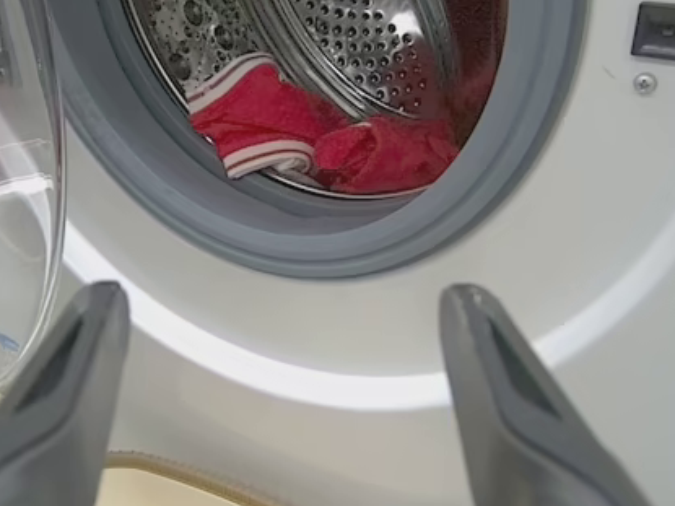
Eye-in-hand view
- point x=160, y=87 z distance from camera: 20.7in
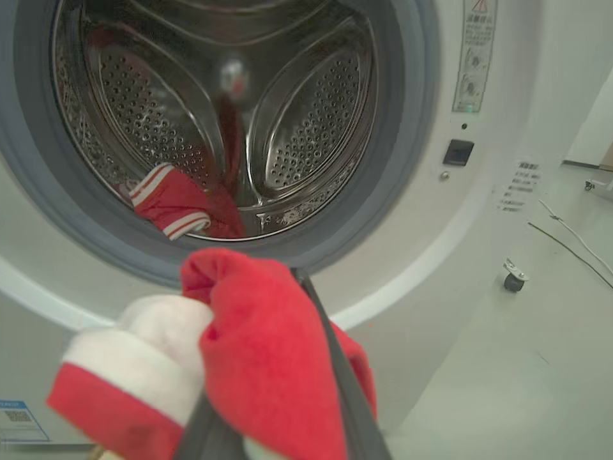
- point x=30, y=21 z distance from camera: 7.3in
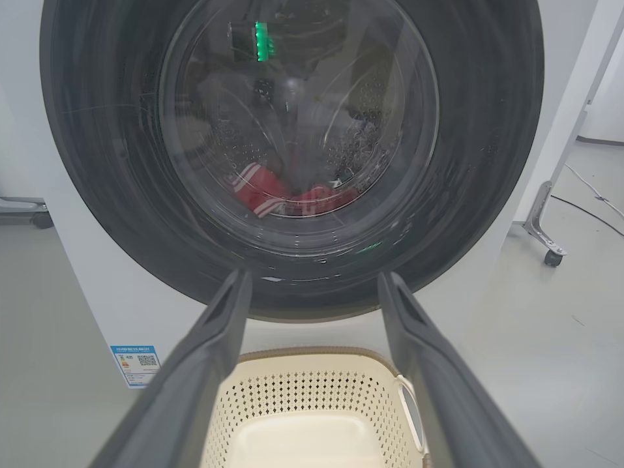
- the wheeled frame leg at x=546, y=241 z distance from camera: 39.5in
